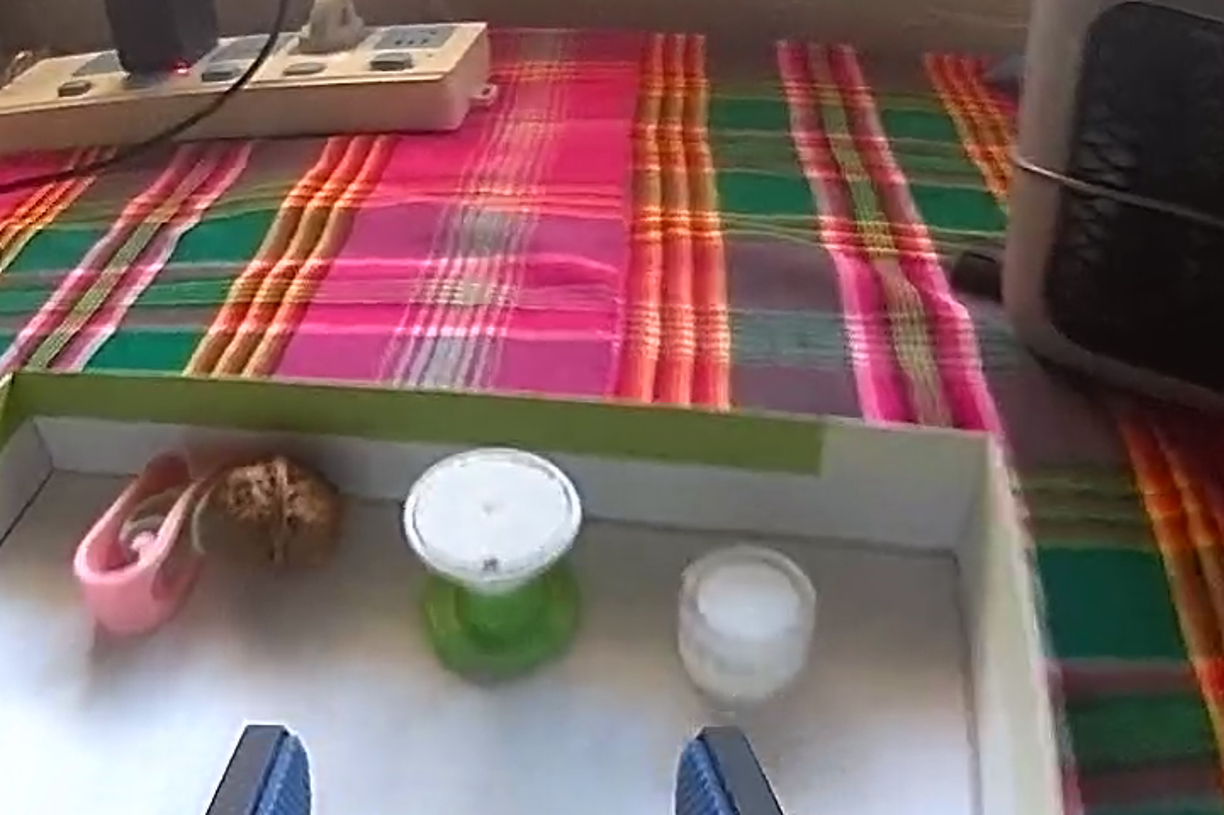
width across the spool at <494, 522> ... 0.03 metres.
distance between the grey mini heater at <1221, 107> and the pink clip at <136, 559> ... 0.28 metres.
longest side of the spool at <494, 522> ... 0.05 metres.
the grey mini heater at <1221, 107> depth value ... 0.19 metres.
